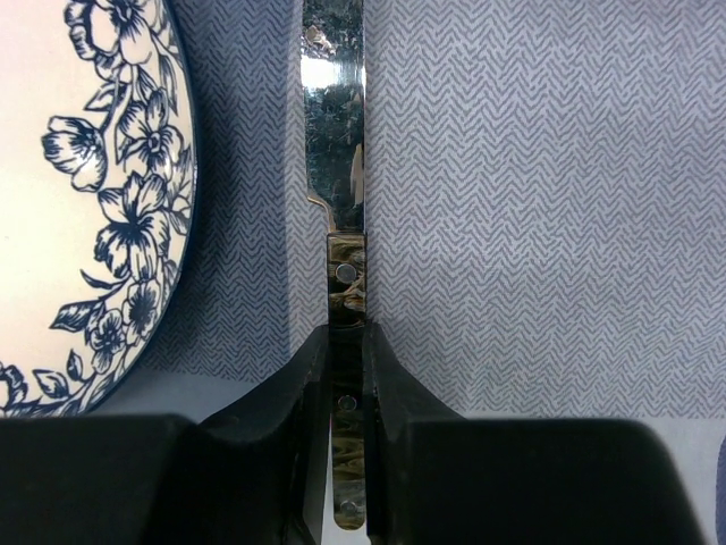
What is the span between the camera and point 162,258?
0.141 m

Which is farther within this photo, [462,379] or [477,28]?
[462,379]

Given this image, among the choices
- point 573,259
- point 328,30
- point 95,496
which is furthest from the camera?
point 573,259

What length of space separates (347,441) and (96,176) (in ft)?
0.395

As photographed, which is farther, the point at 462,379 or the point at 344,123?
the point at 462,379

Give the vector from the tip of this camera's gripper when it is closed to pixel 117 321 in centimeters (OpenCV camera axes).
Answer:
(-7.8, -0.4, 0.1)

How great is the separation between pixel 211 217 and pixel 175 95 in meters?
0.038

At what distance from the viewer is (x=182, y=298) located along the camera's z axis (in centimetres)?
15.5

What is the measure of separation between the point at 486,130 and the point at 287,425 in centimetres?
10.8

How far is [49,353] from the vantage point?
0.158m

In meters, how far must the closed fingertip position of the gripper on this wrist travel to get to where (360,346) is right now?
0.009

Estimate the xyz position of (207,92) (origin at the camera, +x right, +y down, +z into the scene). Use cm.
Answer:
(-5.0, -5.8, 14.0)

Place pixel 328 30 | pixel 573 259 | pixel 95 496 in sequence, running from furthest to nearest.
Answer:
1. pixel 573 259
2. pixel 328 30
3. pixel 95 496

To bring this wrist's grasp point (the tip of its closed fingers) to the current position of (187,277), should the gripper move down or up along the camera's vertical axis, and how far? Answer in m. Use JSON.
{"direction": "up", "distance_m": 0.019}

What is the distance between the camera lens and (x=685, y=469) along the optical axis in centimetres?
15.5

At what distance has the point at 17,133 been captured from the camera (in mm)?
146

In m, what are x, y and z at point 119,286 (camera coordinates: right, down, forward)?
(-0.083, 0.004, 0.151)

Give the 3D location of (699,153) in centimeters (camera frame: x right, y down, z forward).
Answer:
(10.2, -3.7, 13.5)

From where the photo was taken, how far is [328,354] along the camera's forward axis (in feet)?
0.407

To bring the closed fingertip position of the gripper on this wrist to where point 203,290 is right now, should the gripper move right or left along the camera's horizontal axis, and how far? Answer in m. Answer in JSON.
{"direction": "left", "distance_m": 0.050}

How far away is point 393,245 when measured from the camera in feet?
0.480

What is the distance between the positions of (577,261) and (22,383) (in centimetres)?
19.7

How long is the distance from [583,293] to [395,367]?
0.079 m

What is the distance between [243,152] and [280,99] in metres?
0.020

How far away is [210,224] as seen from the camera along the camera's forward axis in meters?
0.149

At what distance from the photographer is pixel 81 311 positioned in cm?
15.6

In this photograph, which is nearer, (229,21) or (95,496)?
(95,496)
